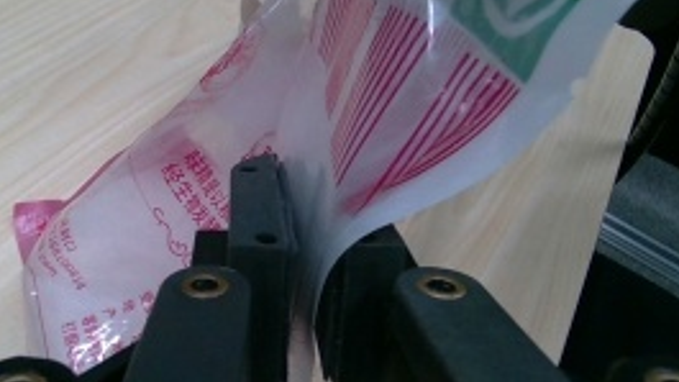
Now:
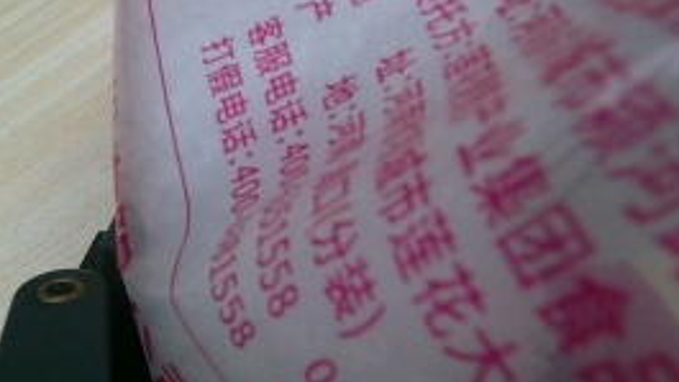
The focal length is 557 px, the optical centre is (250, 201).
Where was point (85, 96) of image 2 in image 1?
[25, 279]
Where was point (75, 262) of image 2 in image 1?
out of view
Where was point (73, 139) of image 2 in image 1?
[20, 310]
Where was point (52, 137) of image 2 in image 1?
[6, 309]
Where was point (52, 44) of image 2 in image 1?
out of view
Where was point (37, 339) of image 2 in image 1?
on the gripper
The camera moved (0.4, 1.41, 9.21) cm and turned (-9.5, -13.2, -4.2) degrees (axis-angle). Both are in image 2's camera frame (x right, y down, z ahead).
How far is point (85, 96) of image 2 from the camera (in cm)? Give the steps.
Match in image 1: (25, 279)
Lens distortion: small
Without the rotation = (25, 279) rotated by (9.5, 13.2, 4.2) degrees = (164, 173)
Parallax in x = 164 - 85 = 79 px
Pixels from centre = 164 - 250 = -86 px
Depth = (focal length * move right - pixels from centre * move ahead) / parallax = (557 * 0.4 - (-86) * 9.21) / 79 = (222.8 - (-792.06)) / 79 = 1014.86 / 79 = 12.8 cm
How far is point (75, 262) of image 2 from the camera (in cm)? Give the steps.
Match in image 1: out of view, so can't triangulate
Depth by eye ~ 11.0 cm
